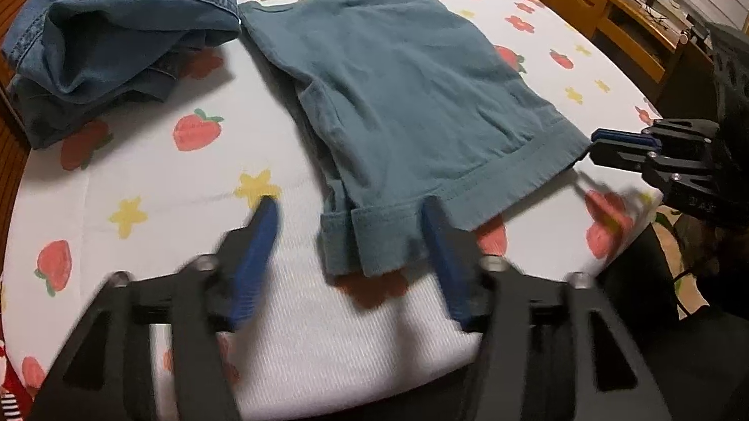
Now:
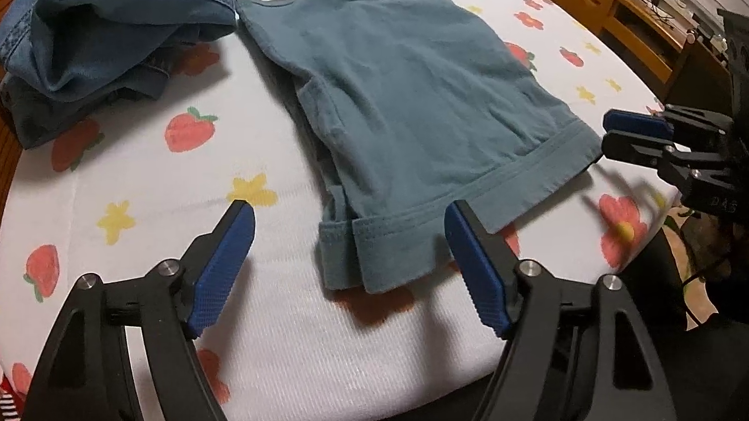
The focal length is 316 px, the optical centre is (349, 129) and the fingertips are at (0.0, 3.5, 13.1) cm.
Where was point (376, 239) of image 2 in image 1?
[373, 227]
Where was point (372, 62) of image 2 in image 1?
[368, 66]
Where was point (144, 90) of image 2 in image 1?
[152, 93]
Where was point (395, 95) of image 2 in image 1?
[390, 97]
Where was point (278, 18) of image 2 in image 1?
[279, 24]
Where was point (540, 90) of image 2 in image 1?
[528, 92]
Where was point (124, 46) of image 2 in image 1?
[133, 50]
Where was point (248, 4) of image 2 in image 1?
[249, 10]
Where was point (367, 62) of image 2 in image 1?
[363, 66]
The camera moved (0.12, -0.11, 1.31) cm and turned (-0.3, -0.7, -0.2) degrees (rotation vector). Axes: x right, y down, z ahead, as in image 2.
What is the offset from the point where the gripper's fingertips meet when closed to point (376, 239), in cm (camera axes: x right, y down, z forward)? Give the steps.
Match in image 1: (373, 227)
Lens distortion: small
Corrected for the turn = (373, 227) rotated by (0.3, 0.7, 0.2) degrees = (377, 225)
Shift in y = 225 - 239 = -14 px
Pixels from centre = 225 - 129 = 96 px
Depth = (focal length * move down - pixels from centre * move ahead) / shift = (316 * (-0.11) - 96 * 1.31) / (-14) = (-34.76 - 125.76) / (-14) = -160.52 / (-14) = 11.5 cm
Right of the camera: about 1.0 cm
Down from the camera: about 4.2 cm
From the fingertips = (right, down, depth) - fingertips = (1.0, 4.2, 11.5) - (0.0, 3.5, 13.1) = (1.0, 0.7, -1.6) cm
Is that point where the fingertips would close? yes
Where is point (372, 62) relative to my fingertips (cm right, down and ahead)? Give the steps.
Match in image 1: (368, 66)
Lens distortion: small
Corrected for the turn = (368, 66) rotated by (0.3, 0.7, 0.2) degrees = (372, 64)
Shift in y = 64 - 62 = 2 px, too small to triangulate
Depth by eye: about 21.3 cm
Right of the camera = (x - centre x) * depth / focal length = (372 - 349) * 21.3 / 316 = 1.6 cm
Down from the camera = (y - centre y) * depth / focal length = (62 - 129) * 21.3 / 316 = -4.5 cm
From the fingertips = (right, down, depth) - fingertips = (1.6, -4.5, 21.3) - (0.0, 3.5, 13.1) = (1.6, -8.0, 8.2) cm
Is that point where the fingertips would close? no
